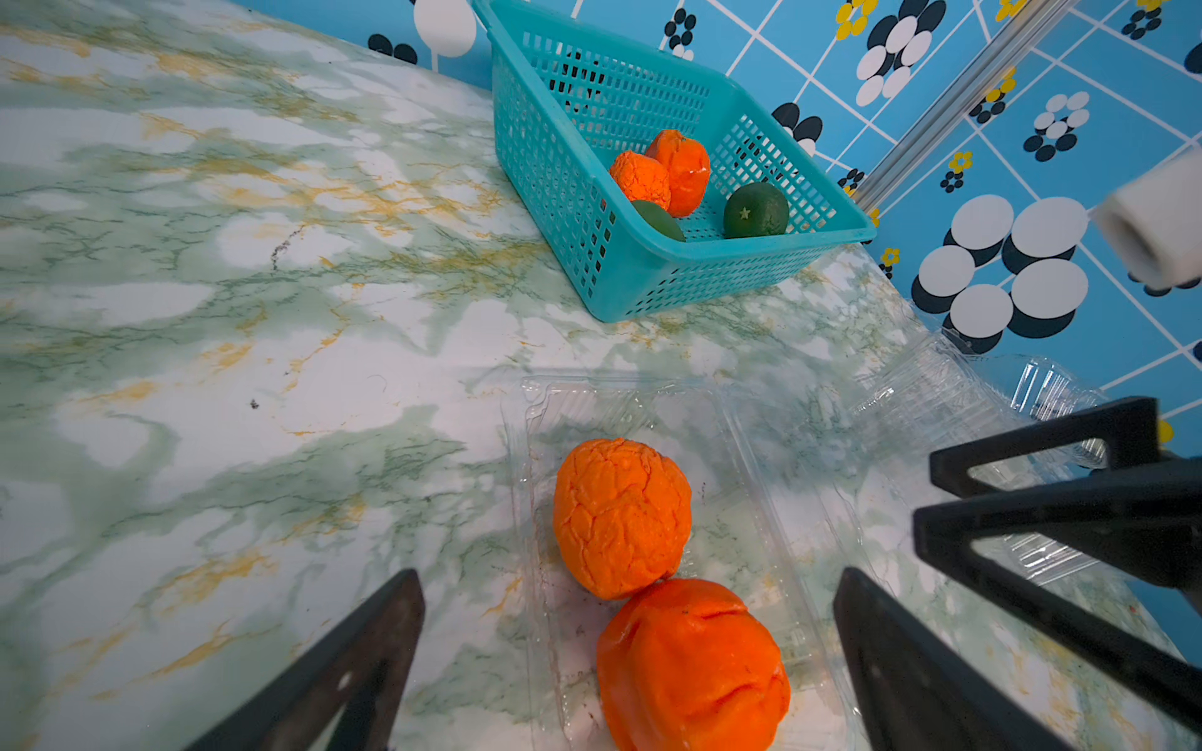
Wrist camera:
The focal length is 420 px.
Question: Let me know whether the orange at column 623, row 496 exceeds 10 cm in width.
Answer: No

